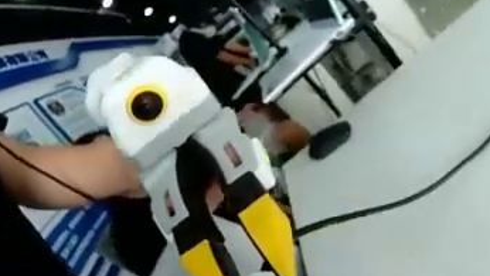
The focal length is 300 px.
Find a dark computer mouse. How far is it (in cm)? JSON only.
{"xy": [326, 140], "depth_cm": 54.9}
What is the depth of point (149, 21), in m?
3.768
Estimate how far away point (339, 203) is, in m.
0.427
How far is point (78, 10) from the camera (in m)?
2.382
